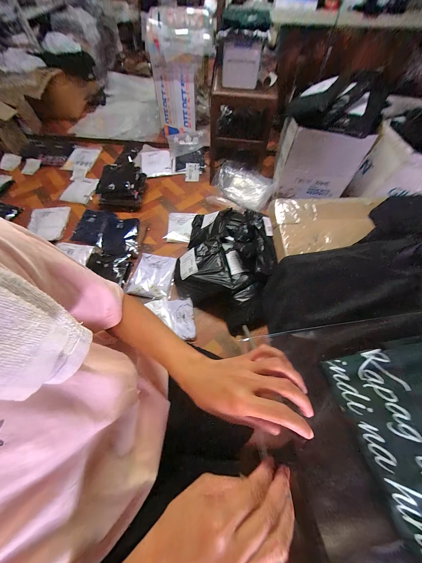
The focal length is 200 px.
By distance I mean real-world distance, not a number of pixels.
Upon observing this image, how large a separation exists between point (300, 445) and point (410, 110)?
1.91m

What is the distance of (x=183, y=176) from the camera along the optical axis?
1.62 metres

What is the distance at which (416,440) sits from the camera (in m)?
0.21

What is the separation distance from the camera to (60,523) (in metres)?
0.19

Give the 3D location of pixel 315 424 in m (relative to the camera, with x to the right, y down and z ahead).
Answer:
(0.127, 0.172, 0.237)

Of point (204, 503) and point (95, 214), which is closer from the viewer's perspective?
point (204, 503)

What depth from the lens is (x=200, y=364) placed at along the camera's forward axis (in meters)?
0.26

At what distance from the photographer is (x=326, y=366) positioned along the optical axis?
25.9cm

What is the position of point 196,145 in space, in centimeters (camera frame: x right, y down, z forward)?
(-13.4, -125.8, 182.1)

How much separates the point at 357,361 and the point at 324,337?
0.05 metres

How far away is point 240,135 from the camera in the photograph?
1.33 meters

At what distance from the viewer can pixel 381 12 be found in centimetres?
115.6

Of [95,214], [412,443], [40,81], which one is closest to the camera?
[412,443]

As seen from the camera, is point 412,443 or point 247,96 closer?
point 412,443

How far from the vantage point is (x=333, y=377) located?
0.821 ft

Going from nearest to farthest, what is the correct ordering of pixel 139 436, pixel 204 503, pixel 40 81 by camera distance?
pixel 204 503
pixel 139 436
pixel 40 81

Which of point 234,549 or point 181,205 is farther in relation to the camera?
point 181,205

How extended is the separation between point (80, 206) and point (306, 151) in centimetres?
157.0

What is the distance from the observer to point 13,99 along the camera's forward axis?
68.50 inches

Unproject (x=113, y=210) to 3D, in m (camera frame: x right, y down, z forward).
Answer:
(-0.701, -0.509, 1.404)

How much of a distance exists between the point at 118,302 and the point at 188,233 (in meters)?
1.08

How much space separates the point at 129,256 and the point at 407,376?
46.74 inches

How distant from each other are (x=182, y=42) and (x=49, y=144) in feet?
4.96
